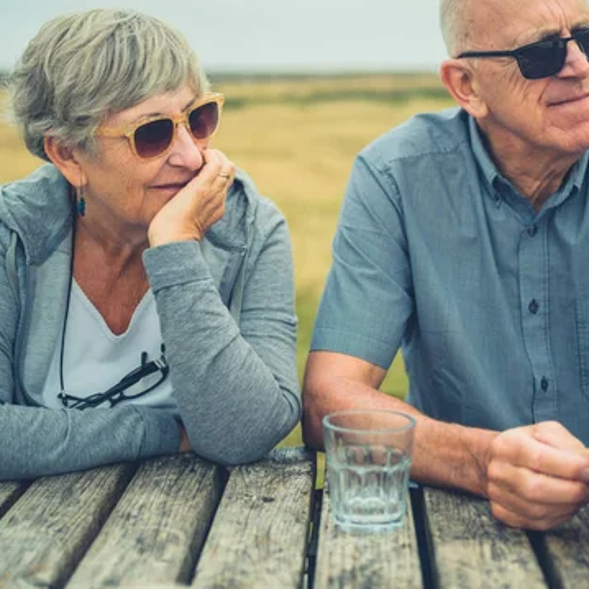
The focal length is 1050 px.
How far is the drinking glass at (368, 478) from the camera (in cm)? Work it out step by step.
Edges: (368, 409), (368, 533)
True size ~ 25.1 cm
Apparent size = 533 - 409 = 124 px
Depth = focal length * true size / apparent size = 1050 * 25.1 / 124 = 212.5 cm
